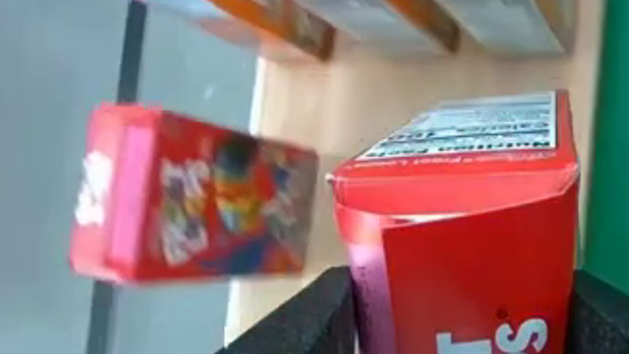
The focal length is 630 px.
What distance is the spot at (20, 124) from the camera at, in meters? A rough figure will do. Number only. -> 1.92
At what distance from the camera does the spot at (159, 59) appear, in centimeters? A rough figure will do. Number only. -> 164
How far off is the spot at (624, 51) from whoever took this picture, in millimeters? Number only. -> 319
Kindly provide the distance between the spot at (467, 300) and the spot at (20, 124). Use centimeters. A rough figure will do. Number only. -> 203
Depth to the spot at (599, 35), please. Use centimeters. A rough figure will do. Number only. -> 29
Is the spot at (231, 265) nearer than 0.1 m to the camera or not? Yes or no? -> No.
